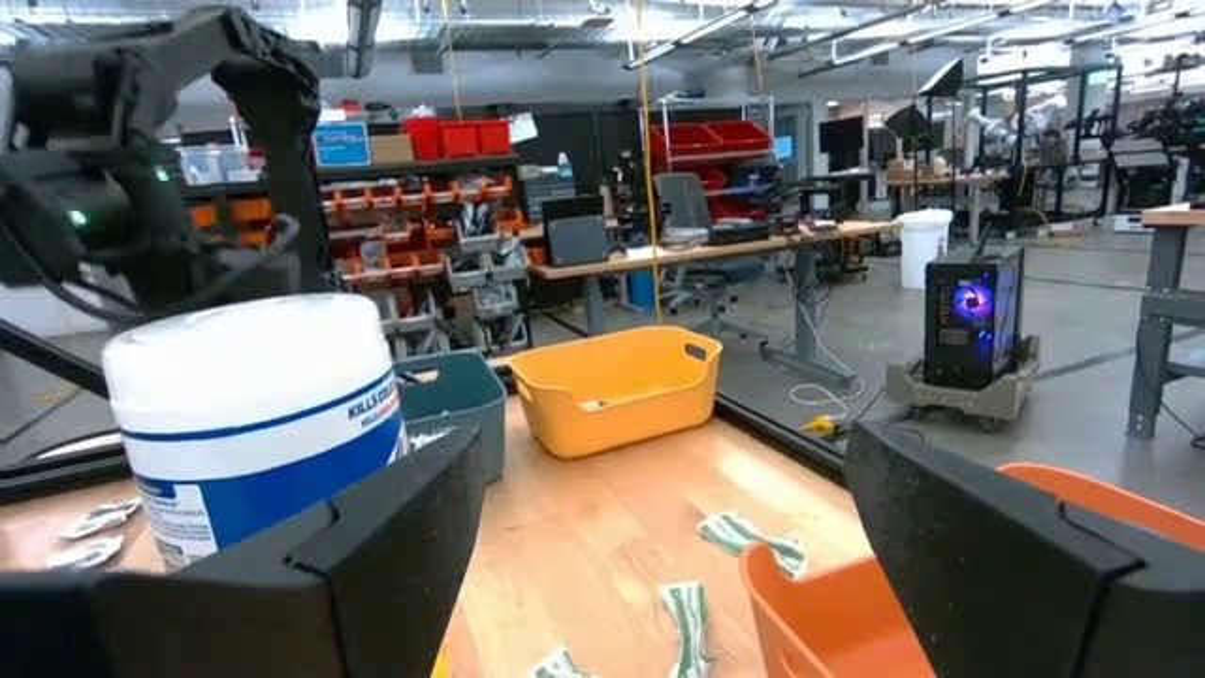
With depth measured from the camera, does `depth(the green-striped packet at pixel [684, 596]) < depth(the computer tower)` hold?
yes
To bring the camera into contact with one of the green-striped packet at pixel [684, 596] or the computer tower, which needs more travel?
the computer tower
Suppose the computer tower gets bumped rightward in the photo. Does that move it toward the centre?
no
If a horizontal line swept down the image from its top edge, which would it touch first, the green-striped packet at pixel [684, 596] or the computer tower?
the computer tower
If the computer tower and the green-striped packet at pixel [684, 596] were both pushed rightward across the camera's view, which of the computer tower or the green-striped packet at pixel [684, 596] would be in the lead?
the computer tower
